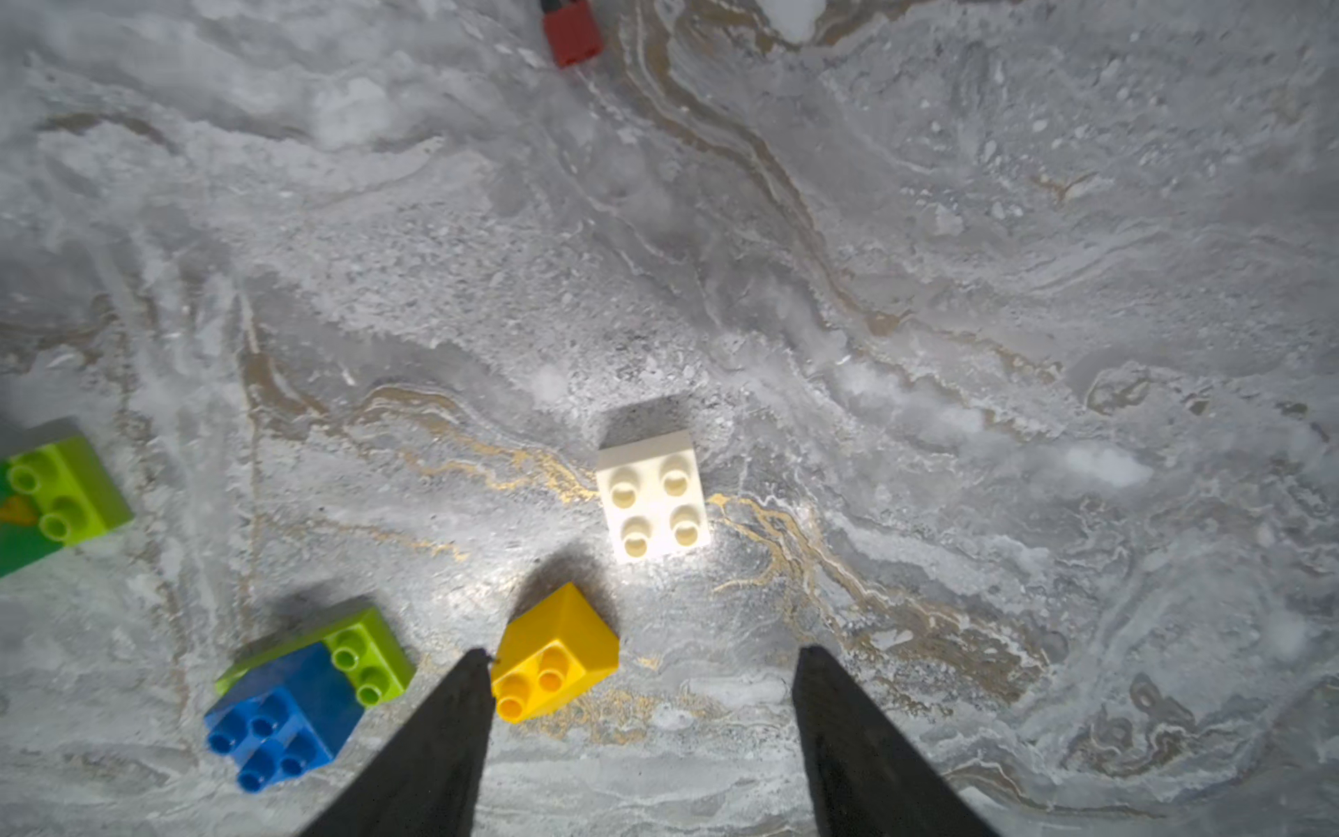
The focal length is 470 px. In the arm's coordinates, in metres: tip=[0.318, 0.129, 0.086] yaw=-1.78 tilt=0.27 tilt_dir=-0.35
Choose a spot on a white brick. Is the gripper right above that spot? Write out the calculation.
White brick: at (653, 496)
Where the gripper would land: (646, 547)
Offset right in the picture ~ 0.002 m
Offset up in the picture ~ 0.015 m
Picture right, in the arm's axes = (cos(yaw), sin(yaw)) = (cos(-1.78), sin(-1.78)) = (-0.208, -0.978)
Picture up, in the arm's axes = (-sin(yaw), cos(yaw)) = (0.978, -0.208)
Move = offset right * picture right + offset up * picture up = 0.002 * (-0.208, -0.978) + 0.015 * (0.978, -0.208) = (0.014, -0.005) m
Goal = tip + move = (0.318, 0.129) + (0.014, -0.005) = (0.332, 0.124) m
Length of the move = sqrt(0.014**2 + (-0.005)**2) = 0.015 m
Lined up (within 0.02 m)? 0.015 < 0.02, so yes
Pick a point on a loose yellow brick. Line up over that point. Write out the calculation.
Loose yellow brick: at (555, 656)
Where the gripper would land: (646, 547)
Offset right in the picture ~ -0.030 m
Offset up in the picture ~ -0.034 m
Picture right, in the arm's axes = (cos(yaw), sin(yaw)) = (cos(-1.78), sin(-1.78)) = (-0.208, -0.978)
Picture up, in the arm's axes = (-sin(yaw), cos(yaw)) = (0.978, -0.208)
Move = offset right * picture right + offset up * picture up = -0.030 * (-0.208, -0.978) + (-0.034) * (0.978, -0.208) = (-0.027, 0.036) m
Goal = tip + move = (0.318, 0.129) + (-0.027, 0.036) = (0.291, 0.165) m
Length of the move = sqrt((-0.027)**2 + 0.036**2) = 0.045 m
Already lined up (within 0.02 m)? 0.045 >= 0.02, so no
